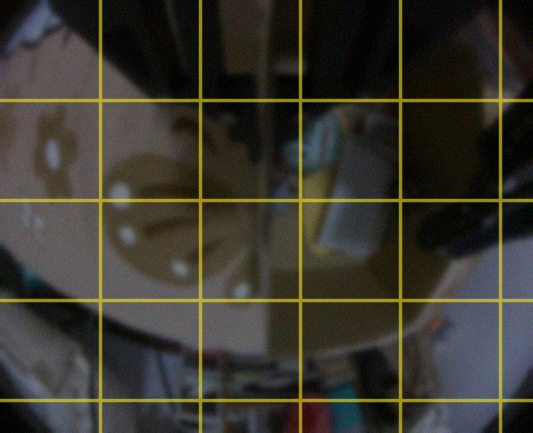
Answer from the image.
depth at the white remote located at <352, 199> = 16.7 centimetres.
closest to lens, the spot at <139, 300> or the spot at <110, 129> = The spot at <110, 129>.
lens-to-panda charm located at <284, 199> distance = 19.1 centimetres.
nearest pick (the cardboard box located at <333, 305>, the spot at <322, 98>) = The spot at <322, 98>.
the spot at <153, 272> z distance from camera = 21.5 centimetres.
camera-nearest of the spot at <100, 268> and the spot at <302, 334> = The spot at <302, 334>.
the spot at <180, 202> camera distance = 18.3 centimetres.
